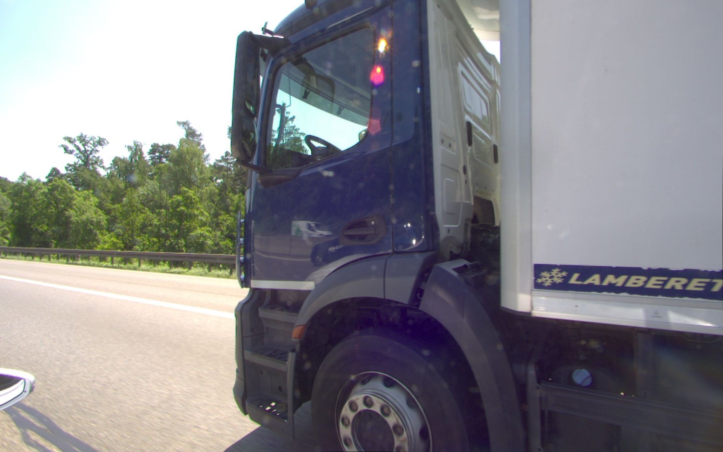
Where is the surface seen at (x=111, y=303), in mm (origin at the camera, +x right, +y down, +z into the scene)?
(-5534, 1494, 8176)

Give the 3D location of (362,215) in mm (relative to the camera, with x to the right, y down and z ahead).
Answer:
(4, -93, 2019)

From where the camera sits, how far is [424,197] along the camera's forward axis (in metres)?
1.83

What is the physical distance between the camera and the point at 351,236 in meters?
2.05

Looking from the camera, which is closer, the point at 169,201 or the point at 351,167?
the point at 351,167

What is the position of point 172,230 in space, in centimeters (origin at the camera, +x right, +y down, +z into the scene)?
(-1912, -25, 3729)

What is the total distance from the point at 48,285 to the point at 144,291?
3597mm

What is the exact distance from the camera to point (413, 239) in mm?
1871

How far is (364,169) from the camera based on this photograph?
2.02 metres

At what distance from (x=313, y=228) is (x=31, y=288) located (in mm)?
12067

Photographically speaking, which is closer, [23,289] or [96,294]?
[96,294]

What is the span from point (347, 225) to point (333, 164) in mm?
372

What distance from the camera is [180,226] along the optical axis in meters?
39.2

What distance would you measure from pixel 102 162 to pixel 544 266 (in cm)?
8515

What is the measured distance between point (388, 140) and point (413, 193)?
0.31m

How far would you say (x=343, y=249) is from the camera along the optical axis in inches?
82.5

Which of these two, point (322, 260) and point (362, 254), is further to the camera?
point (322, 260)

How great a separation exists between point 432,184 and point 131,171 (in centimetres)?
6282

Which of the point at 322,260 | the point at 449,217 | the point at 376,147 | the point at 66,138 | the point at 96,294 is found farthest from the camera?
the point at 66,138

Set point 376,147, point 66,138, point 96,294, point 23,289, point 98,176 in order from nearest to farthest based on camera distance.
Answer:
point 376,147 → point 96,294 → point 23,289 → point 98,176 → point 66,138

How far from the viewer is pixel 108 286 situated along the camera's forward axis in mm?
10685

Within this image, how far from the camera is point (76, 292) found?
9.60m

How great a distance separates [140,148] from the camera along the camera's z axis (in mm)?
56211
